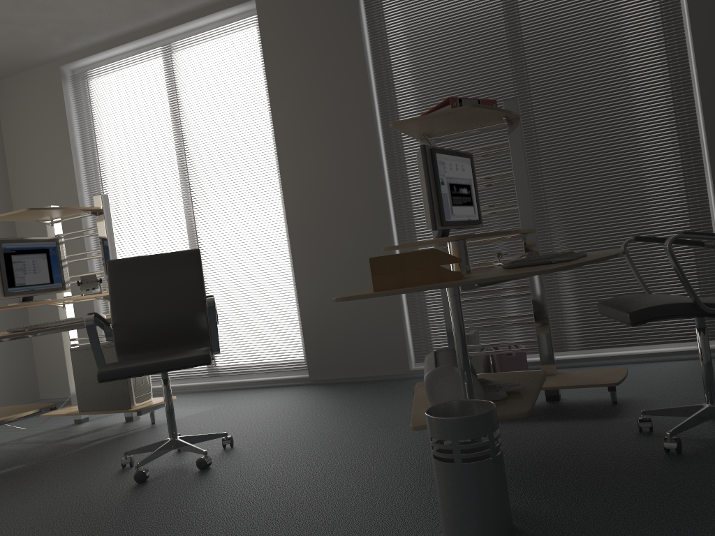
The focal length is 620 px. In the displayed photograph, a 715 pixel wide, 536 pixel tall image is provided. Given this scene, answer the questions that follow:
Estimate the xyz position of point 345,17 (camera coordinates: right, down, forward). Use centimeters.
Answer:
(-9, -178, 439)

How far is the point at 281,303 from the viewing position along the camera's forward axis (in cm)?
478

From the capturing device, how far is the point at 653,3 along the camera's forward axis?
373 cm

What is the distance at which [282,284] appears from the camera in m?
4.91

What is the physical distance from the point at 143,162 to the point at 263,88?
1.37m

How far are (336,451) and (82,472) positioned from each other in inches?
52.0

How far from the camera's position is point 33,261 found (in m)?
3.95

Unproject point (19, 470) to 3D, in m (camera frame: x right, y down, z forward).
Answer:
(-1.81, 1.09, 3.31)

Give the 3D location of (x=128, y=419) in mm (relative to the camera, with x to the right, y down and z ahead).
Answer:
(-1569, 1034, 4235)

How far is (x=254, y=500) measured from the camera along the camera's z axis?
2.36m

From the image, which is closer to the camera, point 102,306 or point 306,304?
point 306,304

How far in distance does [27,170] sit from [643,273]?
17.0 ft

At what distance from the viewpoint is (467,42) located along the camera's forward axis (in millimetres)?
4156

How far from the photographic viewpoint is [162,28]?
498 centimetres

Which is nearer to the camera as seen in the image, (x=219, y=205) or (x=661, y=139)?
(x=661, y=139)

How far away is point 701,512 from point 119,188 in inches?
193

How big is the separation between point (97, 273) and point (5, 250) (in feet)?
2.07

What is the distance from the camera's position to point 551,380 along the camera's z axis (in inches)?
120

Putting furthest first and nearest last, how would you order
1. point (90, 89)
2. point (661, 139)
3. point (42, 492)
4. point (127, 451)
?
point (90, 89) → point (661, 139) → point (127, 451) → point (42, 492)

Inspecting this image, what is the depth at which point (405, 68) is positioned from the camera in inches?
170

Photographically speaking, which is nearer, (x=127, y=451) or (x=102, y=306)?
(x=127, y=451)

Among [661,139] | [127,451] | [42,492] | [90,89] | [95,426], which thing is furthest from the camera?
[90,89]

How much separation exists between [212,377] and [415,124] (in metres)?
3.00
